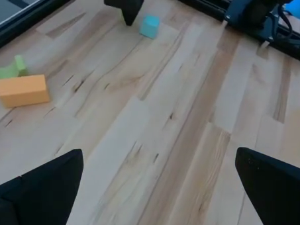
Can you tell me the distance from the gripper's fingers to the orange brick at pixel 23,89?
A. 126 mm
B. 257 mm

B. 257 mm

